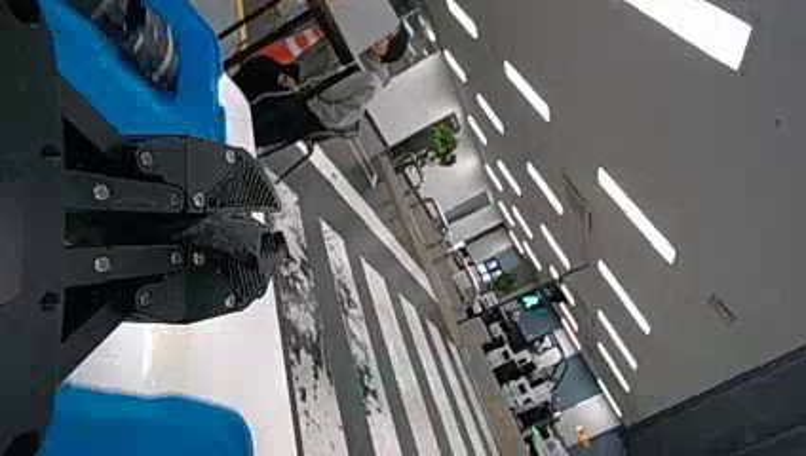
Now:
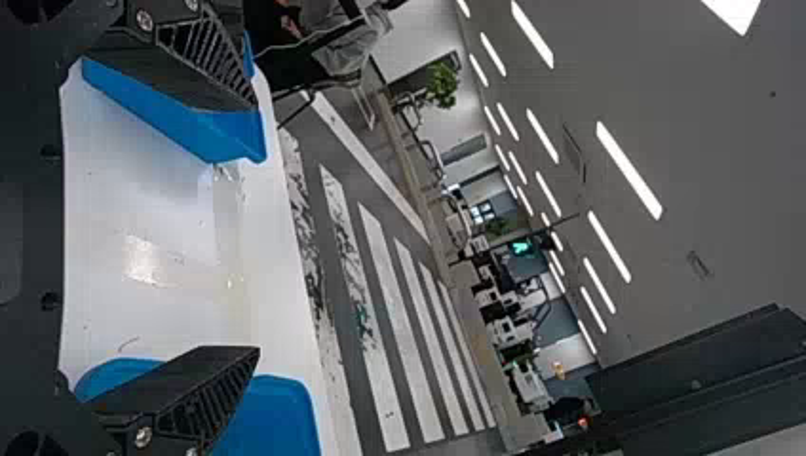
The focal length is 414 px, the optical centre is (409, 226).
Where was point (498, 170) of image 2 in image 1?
[503, 226]
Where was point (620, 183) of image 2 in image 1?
[628, 229]
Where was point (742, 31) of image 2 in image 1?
[735, 66]
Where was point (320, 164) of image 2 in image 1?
[320, 218]
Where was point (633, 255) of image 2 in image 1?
[651, 304]
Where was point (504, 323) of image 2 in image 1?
[520, 385]
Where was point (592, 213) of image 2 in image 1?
[601, 263]
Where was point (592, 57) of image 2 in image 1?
[586, 107]
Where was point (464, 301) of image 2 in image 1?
[475, 358]
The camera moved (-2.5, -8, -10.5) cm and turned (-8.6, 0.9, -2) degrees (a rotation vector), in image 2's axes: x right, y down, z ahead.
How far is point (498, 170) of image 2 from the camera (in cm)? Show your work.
Same point in image 1: (503, 226)
Lens distortion: small
Corrected for the turn = (503, 226) rotated by (8.6, -0.9, 2) degrees = (498, 167)
Disparity in y = 167 - 170 = -3 px, too small to triangulate
Depth by eye: about 793.7 cm
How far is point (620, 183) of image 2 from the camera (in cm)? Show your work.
Same point in image 1: (628, 229)
Lens distortion: small
Corrected for the turn = (628, 229) rotated by (8.6, -0.9, 2) degrees = (622, 174)
Disparity in y = 174 - 183 = -9 px, too small to triangulate
Depth by eye: about 480.7 cm
